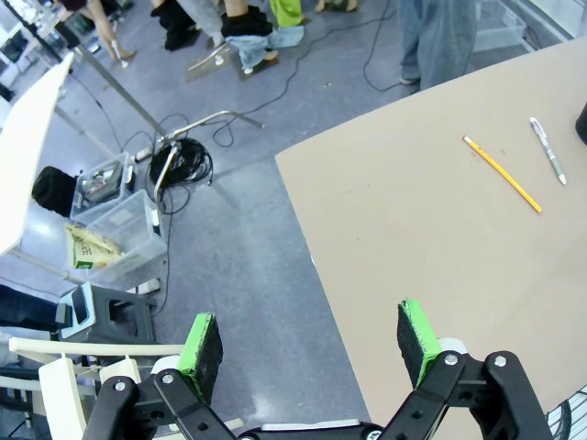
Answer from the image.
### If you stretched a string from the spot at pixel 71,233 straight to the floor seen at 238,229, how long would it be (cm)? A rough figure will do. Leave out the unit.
96

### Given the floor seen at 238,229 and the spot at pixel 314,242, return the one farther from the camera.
floor seen at 238,229

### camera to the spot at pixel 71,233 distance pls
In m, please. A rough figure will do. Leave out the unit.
1.58

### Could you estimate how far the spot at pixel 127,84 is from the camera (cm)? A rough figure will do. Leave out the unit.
265

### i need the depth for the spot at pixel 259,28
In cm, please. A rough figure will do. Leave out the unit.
179

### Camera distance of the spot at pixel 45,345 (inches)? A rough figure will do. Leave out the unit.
31

